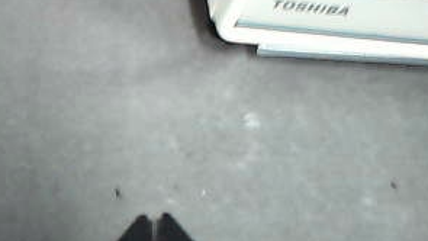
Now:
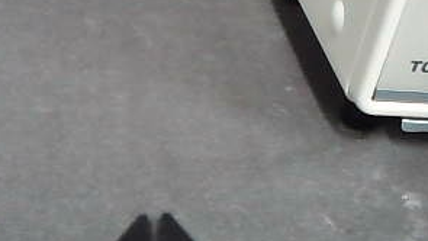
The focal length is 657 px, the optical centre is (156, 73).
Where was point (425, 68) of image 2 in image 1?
[286, 6]
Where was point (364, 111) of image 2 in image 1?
[224, 38]
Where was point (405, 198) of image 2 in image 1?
[247, 118]
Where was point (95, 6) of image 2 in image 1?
out of view
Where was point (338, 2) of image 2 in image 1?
out of view
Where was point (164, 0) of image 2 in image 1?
out of view
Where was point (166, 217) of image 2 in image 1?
on the gripper
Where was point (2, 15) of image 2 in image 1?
out of view
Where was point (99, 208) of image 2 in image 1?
out of view
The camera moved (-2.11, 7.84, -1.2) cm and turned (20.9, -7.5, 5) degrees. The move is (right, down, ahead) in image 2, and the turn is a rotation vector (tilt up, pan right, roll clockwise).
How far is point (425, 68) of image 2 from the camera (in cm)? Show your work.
Match in image 1: (286, 6)
Lens distortion: small
With the camera's turn undone = (286, 6) rotated by (-20.9, 7.5, -5) degrees = (388, 236)
Disparity in y = 236 - 68 = 168 px
Pixels from centre = 236 - 73 = 163 px
Depth = (focal length * move down - pixels from centre * move ahead) / disparity = (657 * 7.84 - 163 * (-1.2)) / 168 = (5150.88 - (-195.6)) / 168 = 5346.48 / 168 = 31.8 cm
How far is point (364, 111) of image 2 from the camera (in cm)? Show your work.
Match in image 1: (224, 38)
Lens distortion: small
With the camera's turn undone = (224, 38) rotated by (-20.9, 7.5, -5) degrees = (326, 276)
Disparity in y = 276 - 111 = 165 px
Pixels from centre = 276 - 73 = 203 px
Depth = (focal length * move down - pixels from centre * move ahead) / disparity = (657 * 7.84 - 203 * (-1.2)) / 165 = (5150.88 - (-243.6)) / 165 = 5394.48 / 165 = 32.7 cm
